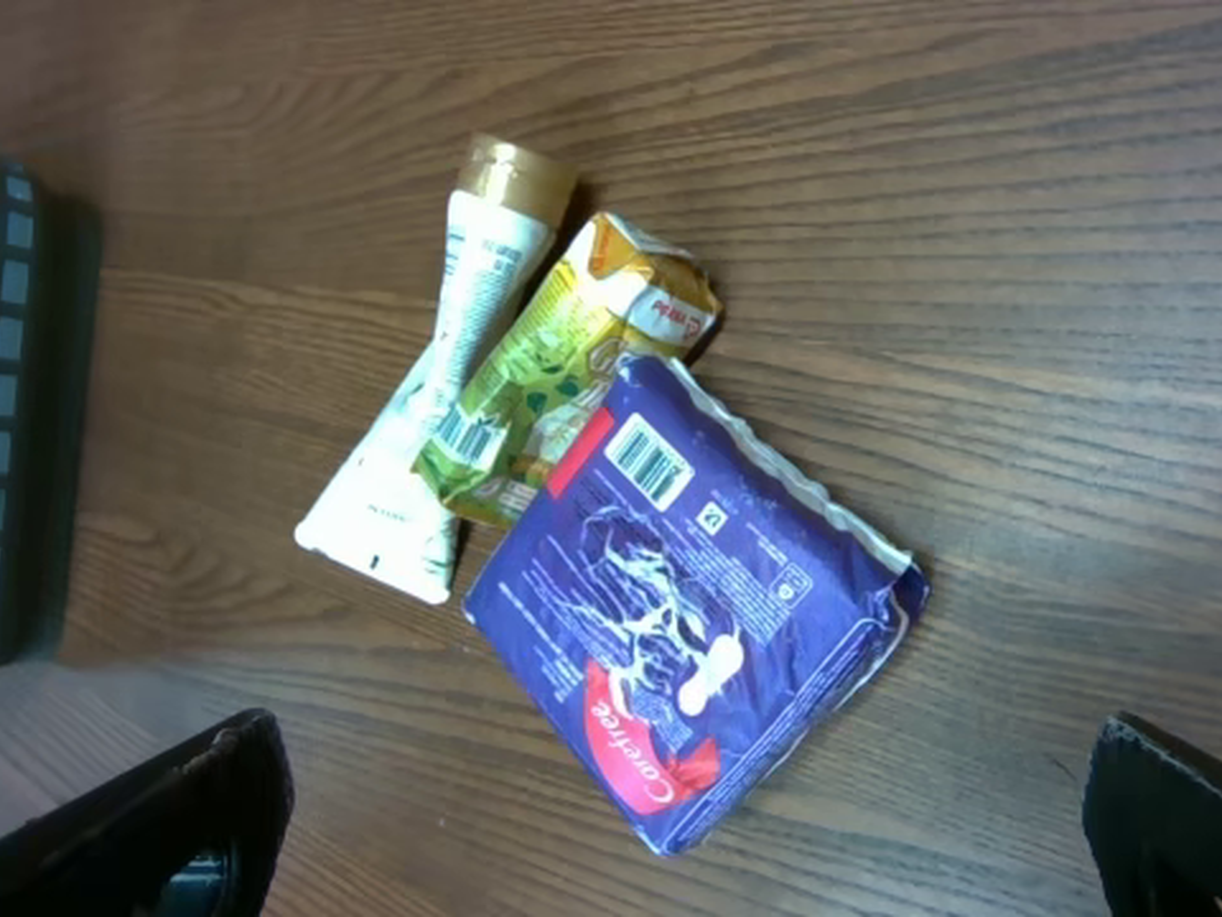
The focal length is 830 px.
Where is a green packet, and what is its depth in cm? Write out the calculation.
Location: (625, 301)
Opposite edges: (462, 515), (670, 248)
Span in pixels = √((670 − 462)² + (515 − 248)²) = 338 px
True span ≈ 13.1 cm
Depth = focal length × true span / span in pixels = 830 × 13.1 / 338 = 32.2 cm
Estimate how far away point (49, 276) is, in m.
0.547
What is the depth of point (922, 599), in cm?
28.8
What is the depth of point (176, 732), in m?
0.496
